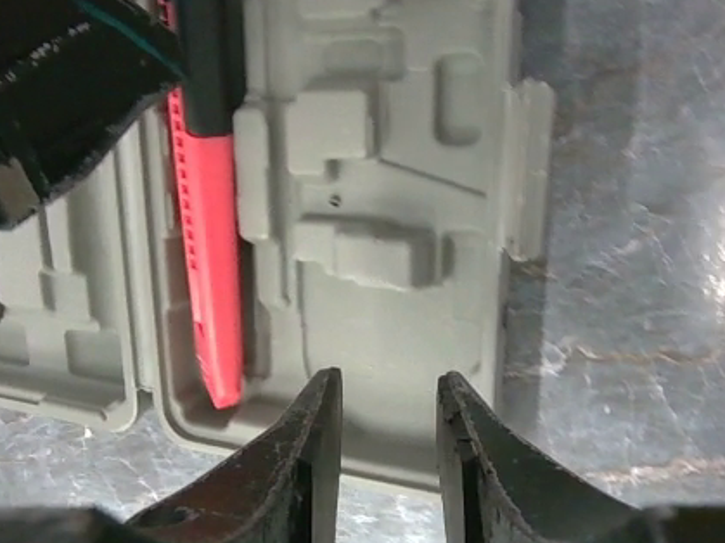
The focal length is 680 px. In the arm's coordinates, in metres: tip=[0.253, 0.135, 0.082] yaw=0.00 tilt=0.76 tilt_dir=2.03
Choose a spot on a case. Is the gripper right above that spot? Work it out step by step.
Case: at (393, 137)
Going straight down, the gripper lands at: (475, 314)
Gap right in the picture ≈ -0.024 m
Gap up in the picture ≈ 0.054 m
Picture right, in the arm's axes = (cos(yaw), sin(yaw)) = (cos(0.00), sin(0.00)) = (1.000, 0.000)
Picture up, in the arm's axes = (-sin(yaw), cos(yaw)) = (0.000, 1.000)
Move = gap right × picture right + gap up × picture up = -0.024 × (1.000, 0.000) + 0.054 × (0.000, 1.000) = (-0.024, 0.054) m
Target = tip + move = (0.253, 0.135) + (-0.024, 0.054) = (0.229, 0.189) m
Distance to move = √((-0.024)² + 0.054²) = 0.059 m
Lined up (within 0.02 m)? 0.059 ≥ 0.02, so no
